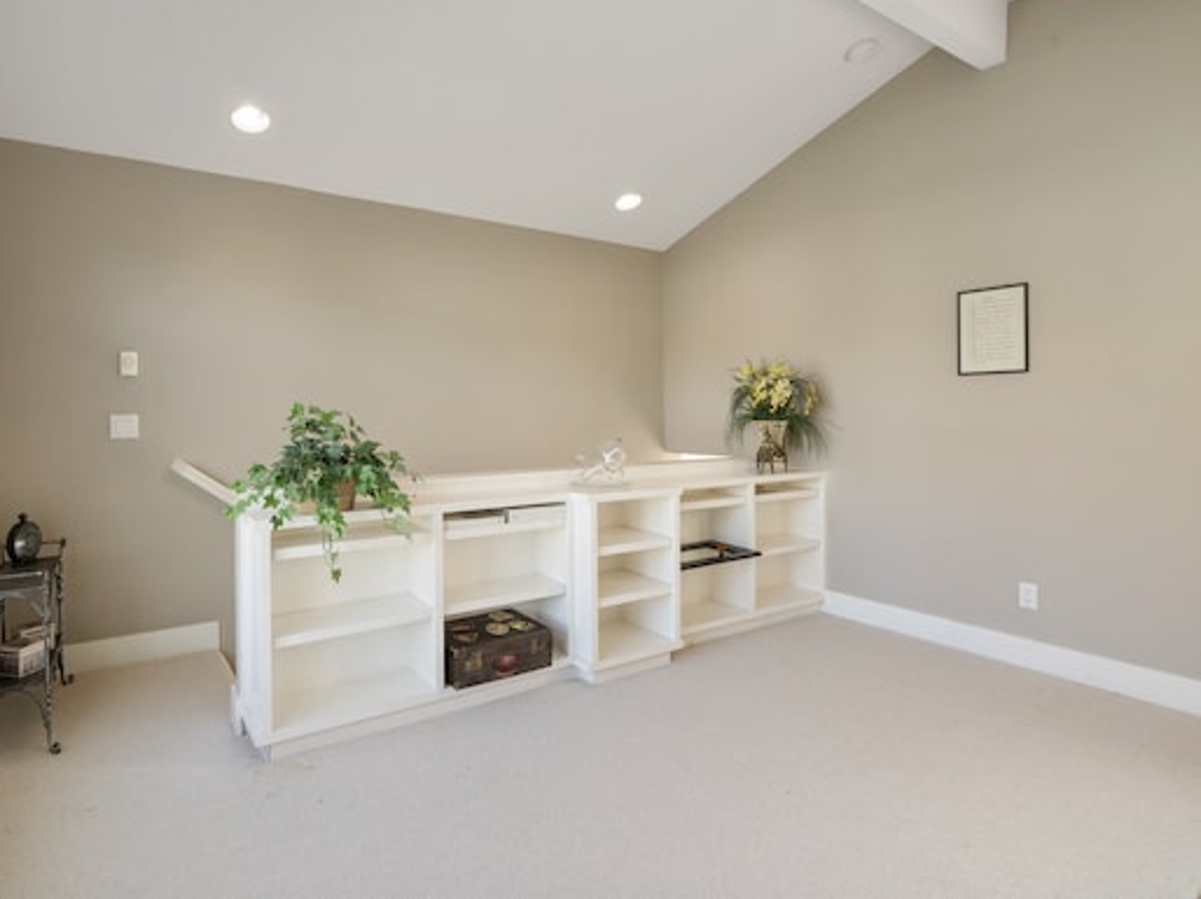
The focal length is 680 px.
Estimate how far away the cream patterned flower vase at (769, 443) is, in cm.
385.9
